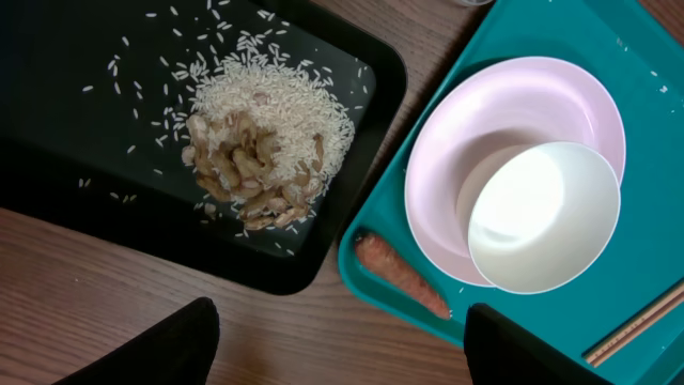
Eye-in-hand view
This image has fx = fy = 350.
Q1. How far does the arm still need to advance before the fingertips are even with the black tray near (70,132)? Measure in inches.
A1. I'd say 6.2 in.

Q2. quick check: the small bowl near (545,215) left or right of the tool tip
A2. Confirmed: right.

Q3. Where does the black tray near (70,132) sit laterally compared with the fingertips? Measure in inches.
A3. Roughly 7.3 in to the left for the black tray near (70,132).

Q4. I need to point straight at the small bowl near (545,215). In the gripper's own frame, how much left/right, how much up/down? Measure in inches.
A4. To line the gripper up with the small bowl near (545,215) in its own frame, it should move 6.8 in to the right and 2.9 in down.

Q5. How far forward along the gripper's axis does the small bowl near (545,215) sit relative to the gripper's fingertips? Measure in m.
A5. That'd be 0.187 m.

